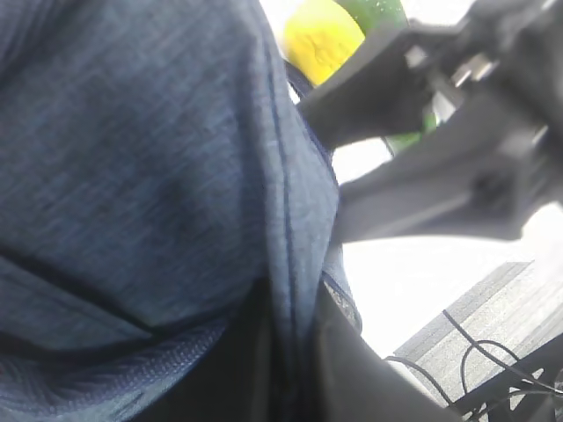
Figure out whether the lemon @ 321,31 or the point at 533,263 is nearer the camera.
the lemon @ 321,31
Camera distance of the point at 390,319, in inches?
approximately 14.4 in
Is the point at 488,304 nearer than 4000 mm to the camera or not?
yes
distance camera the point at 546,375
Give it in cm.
approximately 51.2 cm
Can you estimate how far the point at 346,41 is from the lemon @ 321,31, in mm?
approximately 20 mm
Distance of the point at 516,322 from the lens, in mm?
approximately 1758 mm
